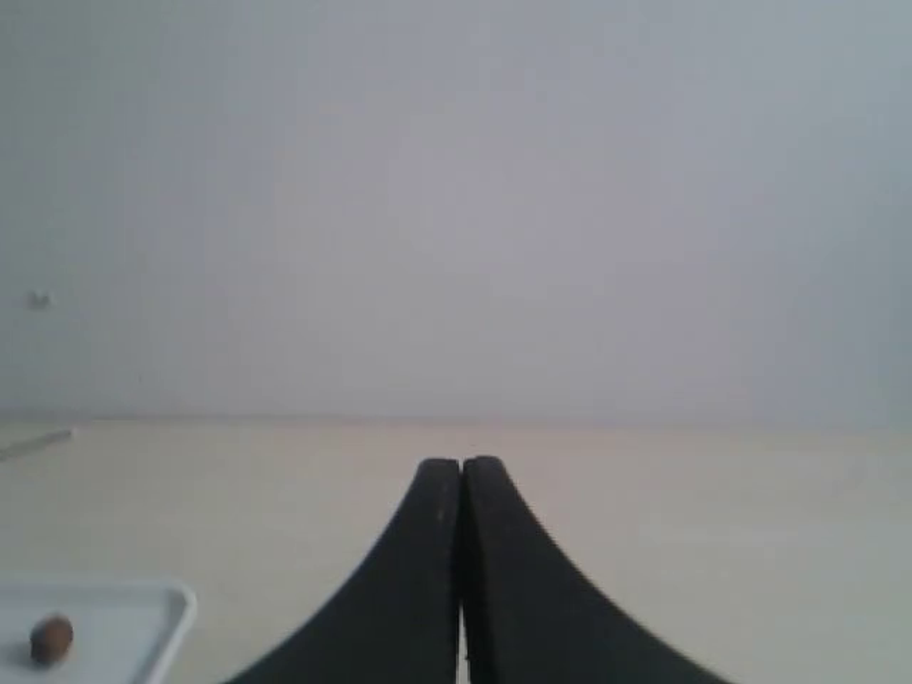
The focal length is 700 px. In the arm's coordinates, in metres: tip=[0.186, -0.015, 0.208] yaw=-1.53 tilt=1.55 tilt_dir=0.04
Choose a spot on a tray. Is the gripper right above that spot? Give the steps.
Tray: pixel (131, 626)
Where the gripper would land: below the picture
Gap right in the picture ~ -0.205 m
Gap up in the picture ~ 0.250 m
Picture right, in the arm's axes = (cos(yaw), sin(yaw)) = (cos(-1.53), sin(-1.53)) = (0.041, -0.999)
Picture up, in the arm's axes = (-sin(yaw), cos(yaw)) = (0.999, 0.041)
Move = gap right * picture right + gap up * picture up = -0.205 * (0.041, -0.999) + 0.250 * (0.999, 0.041) = (0.241, 0.215) m
Goal = tip + move = (0.186, -0.015) + (0.241, 0.215) = (0.427, 0.200) m
Length of the move = sqrt(0.241**2 + 0.215**2) = 0.323 m
Lined up (within 0.02 m)? 0.323 >= 0.02, so no
